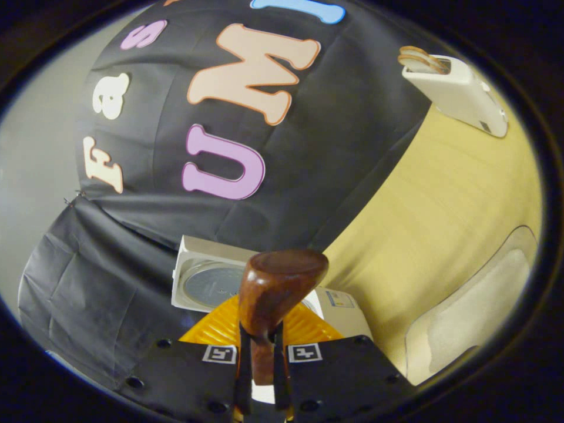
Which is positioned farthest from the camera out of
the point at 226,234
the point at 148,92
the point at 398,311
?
the point at 226,234

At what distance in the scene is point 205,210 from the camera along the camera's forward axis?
0.695 meters

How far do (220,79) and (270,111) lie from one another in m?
0.194

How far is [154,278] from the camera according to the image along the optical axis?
699 mm

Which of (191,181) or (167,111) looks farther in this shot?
(191,181)

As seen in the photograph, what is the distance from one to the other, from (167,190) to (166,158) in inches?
5.69

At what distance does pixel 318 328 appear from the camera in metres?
0.088

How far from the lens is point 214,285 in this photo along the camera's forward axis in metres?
0.322

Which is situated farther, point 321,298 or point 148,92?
point 148,92

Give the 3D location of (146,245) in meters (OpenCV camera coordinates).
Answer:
(-0.596, 0.173, 0.667)

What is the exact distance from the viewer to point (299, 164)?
1.892 ft

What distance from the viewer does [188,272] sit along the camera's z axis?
28.9 centimetres

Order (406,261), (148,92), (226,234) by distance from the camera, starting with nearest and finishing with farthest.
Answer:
(406,261), (148,92), (226,234)

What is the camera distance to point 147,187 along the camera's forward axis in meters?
0.614

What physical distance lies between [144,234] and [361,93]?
3.367 feet

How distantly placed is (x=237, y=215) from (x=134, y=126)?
1.880ft

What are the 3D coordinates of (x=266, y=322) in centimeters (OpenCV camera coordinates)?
(-0.6, 6.4, 8.1)

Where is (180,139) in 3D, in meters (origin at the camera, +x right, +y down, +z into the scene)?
(-0.325, -0.274, 0.513)

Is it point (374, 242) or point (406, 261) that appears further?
point (374, 242)

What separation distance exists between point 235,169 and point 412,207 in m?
0.532

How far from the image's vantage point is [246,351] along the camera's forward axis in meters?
0.065

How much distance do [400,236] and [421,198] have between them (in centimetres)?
11.3

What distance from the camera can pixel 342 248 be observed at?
1.801 feet
